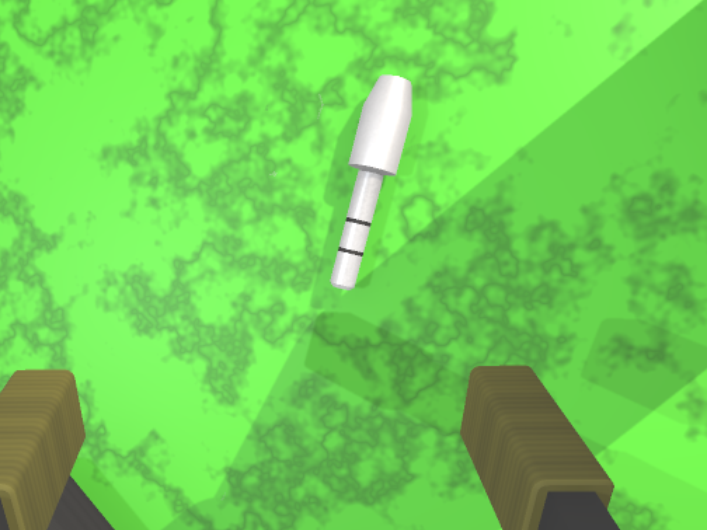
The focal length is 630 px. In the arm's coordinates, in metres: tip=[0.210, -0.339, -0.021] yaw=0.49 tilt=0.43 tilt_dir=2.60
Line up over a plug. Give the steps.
Plug: at (372, 166)
Spot straight below the gripper: (328, 349)
Gap right in the picture ~ 0.012 m
Gap up in the picture ~ 0.046 m
Picture right, in the arm's axes = (cos(yaw), sin(yaw)) = (cos(0.49), sin(0.49)) = (0.882, 0.471)
Picture up, in the arm's axes = (-sin(yaw), cos(yaw)) = (-0.471, 0.882)
Move = gap right * picture right + gap up * picture up = 0.012 * (0.882, 0.471) + 0.046 * (-0.471, 0.882) = (-0.011, 0.046) m
New position = tip + move = (0.210, -0.339) + (-0.011, 0.046) = (0.199, -0.293) m
Length of the move = sqrt((-0.011)**2 + 0.046**2) = 0.047 m
Lined up before moving (within 0.02 m)? 0.047 >= 0.02, so no
